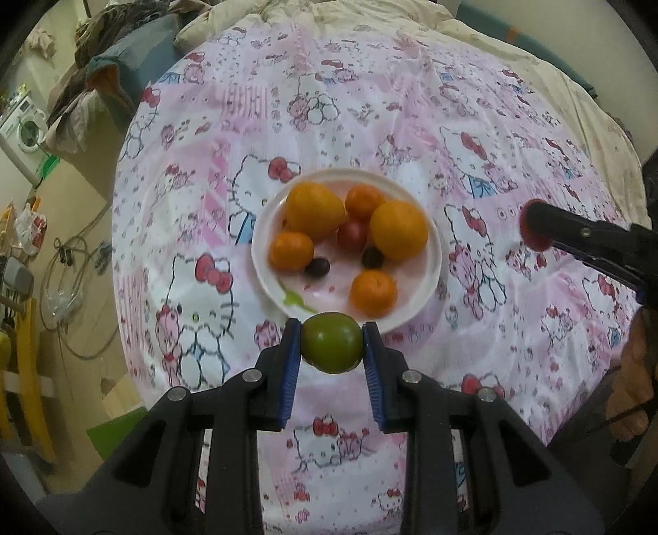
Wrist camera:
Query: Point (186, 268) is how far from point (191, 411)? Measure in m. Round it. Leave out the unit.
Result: 0.20
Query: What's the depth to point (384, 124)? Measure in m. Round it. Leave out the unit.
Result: 0.34
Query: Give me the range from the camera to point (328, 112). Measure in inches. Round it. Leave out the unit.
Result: 13
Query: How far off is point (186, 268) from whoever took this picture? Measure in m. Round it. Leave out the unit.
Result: 0.23
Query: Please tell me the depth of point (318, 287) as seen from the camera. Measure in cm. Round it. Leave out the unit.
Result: 26
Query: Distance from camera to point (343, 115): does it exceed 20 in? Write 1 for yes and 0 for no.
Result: 0
